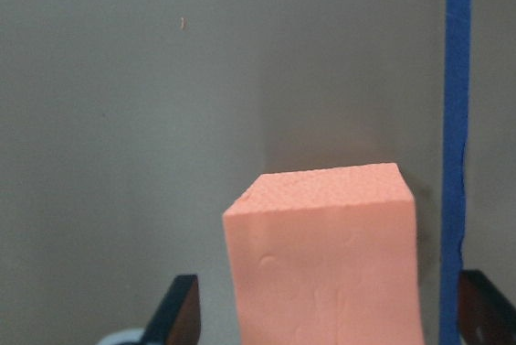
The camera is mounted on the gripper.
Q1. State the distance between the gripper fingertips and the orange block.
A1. ~0.045 metres

